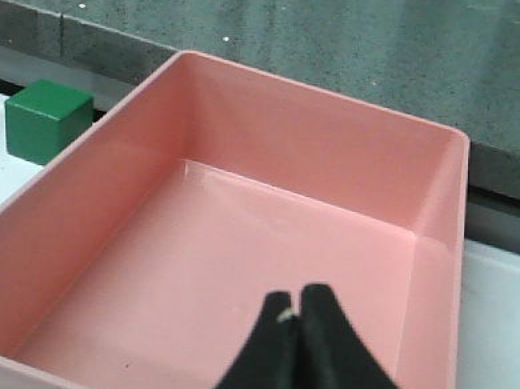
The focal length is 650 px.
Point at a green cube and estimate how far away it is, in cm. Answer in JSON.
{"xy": [48, 113], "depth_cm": 50.6}
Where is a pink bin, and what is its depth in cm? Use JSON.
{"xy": [72, 331], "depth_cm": 39.4}
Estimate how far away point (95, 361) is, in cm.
38.1
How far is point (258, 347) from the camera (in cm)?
9.1
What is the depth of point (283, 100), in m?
0.518
